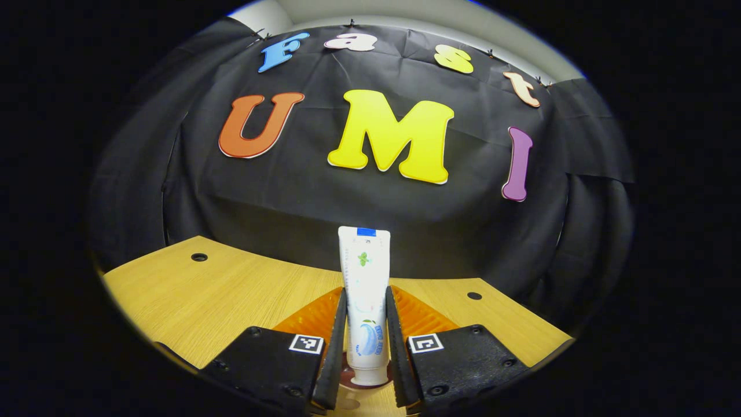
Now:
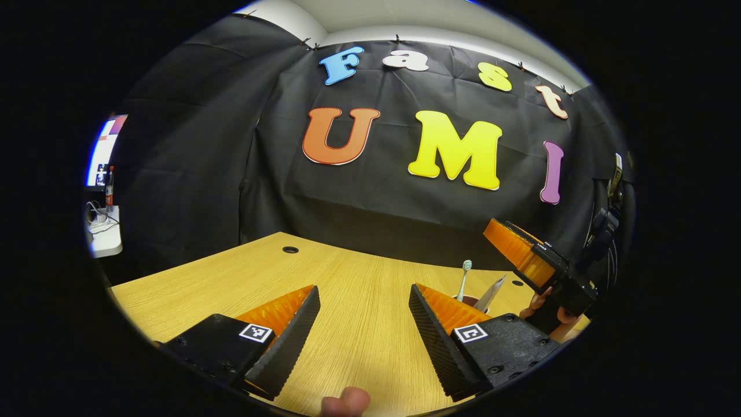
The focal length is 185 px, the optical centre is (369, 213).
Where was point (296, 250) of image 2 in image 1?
[205, 257]
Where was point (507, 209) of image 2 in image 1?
[457, 207]
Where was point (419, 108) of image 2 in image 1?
[350, 88]
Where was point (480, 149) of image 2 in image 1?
[423, 133]
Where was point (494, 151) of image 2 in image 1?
[442, 136]
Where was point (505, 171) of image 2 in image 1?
[457, 160]
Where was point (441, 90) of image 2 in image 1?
[383, 68]
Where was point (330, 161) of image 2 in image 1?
[242, 154]
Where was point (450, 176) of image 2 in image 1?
[381, 167]
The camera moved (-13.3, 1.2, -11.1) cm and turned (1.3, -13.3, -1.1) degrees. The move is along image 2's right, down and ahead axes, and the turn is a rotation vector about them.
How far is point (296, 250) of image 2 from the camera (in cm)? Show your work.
Match in image 1: (205, 257)
Lens distortion: too large to triangulate
Depth by eye: about 54.3 cm
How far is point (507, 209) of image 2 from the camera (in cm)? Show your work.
Match in image 1: (457, 207)
Lens distortion: too large to triangulate
Depth by eye: about 55.1 cm
